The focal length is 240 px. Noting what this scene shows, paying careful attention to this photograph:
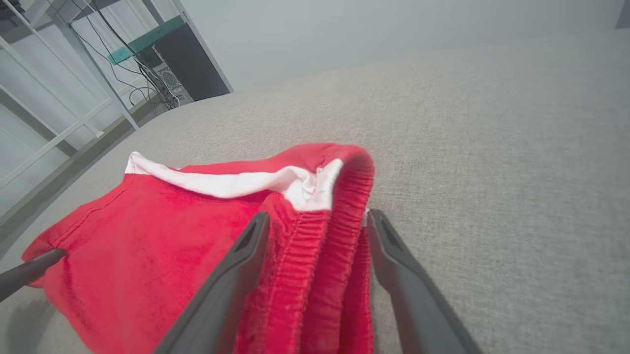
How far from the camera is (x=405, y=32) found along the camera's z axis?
522mm

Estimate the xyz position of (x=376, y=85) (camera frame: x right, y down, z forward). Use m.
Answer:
(0.069, -0.100, 0.268)

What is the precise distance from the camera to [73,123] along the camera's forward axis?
4.481 ft

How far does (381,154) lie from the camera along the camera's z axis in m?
0.180

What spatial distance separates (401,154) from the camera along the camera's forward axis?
17.2cm

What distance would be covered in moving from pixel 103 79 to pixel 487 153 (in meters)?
1.496

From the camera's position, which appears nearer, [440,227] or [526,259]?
[526,259]

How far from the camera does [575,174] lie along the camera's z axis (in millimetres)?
119

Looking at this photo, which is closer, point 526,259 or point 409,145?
point 526,259

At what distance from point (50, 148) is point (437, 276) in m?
1.959

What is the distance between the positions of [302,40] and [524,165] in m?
0.617

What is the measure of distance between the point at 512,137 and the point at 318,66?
58.9cm

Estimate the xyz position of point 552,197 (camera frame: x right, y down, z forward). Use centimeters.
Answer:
(11.7, 1.1, 11.5)

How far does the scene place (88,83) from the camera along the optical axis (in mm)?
1385

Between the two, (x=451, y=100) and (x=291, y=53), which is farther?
(x=291, y=53)

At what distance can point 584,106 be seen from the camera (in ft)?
0.482

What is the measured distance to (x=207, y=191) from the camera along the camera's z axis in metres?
0.195

